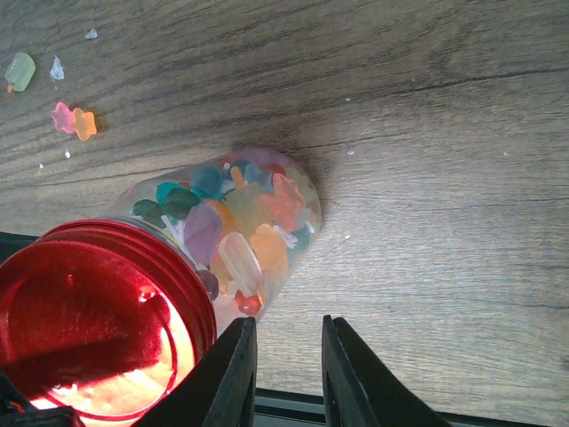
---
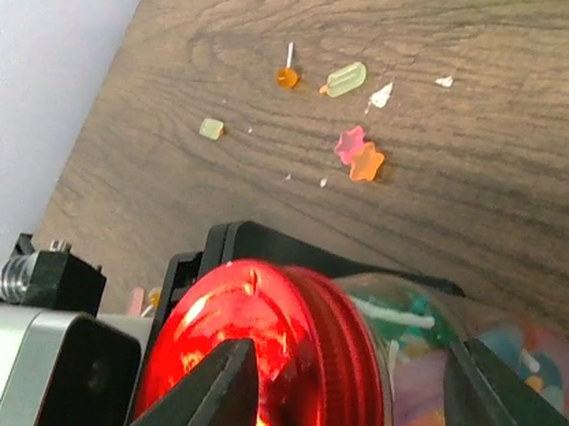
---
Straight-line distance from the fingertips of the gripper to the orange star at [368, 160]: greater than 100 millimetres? yes
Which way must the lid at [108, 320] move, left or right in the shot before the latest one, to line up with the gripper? right
